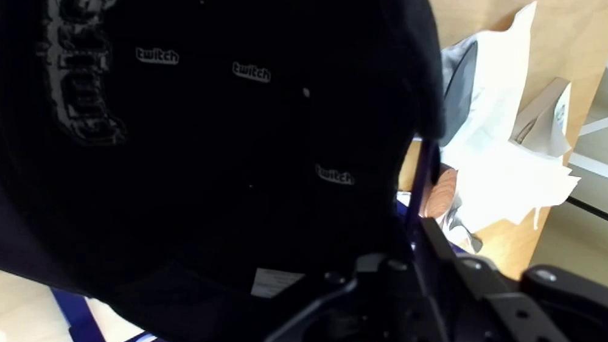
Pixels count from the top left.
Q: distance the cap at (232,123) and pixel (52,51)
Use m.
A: 0.091 metres
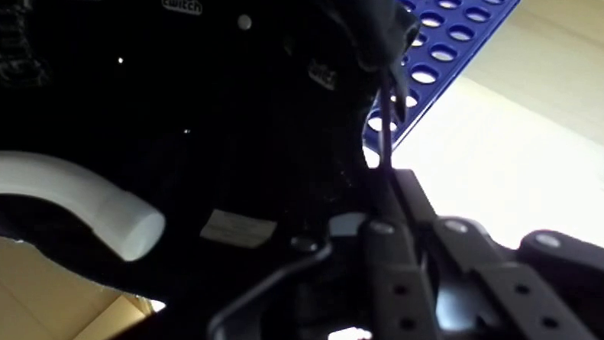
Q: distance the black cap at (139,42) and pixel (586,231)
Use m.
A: 1.230 metres
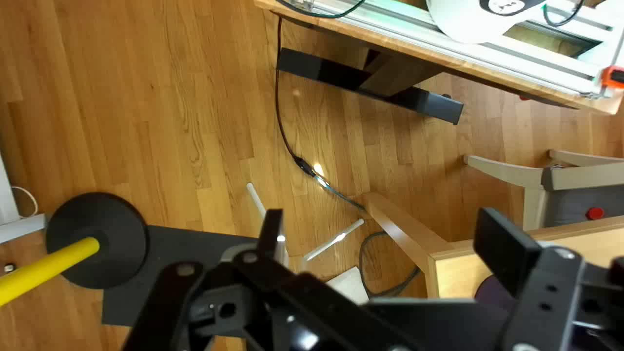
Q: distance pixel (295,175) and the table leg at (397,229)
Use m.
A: 0.593 metres
